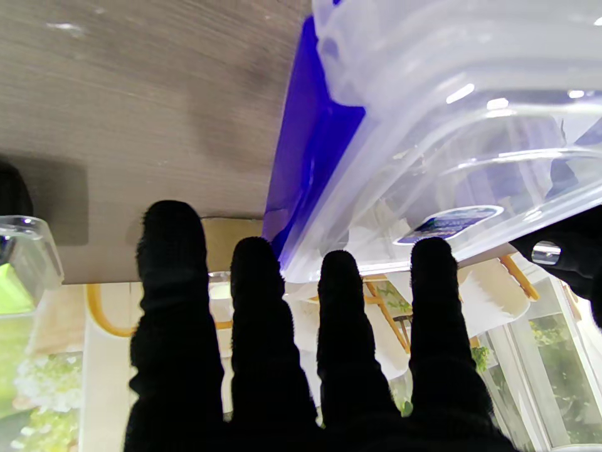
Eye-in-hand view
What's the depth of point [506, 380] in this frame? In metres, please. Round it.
0.87

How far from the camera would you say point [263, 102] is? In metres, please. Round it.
0.17

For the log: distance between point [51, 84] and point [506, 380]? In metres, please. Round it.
1.08

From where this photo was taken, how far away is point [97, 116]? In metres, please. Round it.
0.16

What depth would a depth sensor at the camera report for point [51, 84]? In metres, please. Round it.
0.14

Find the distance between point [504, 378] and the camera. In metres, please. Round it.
0.87

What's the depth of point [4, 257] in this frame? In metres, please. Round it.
0.18

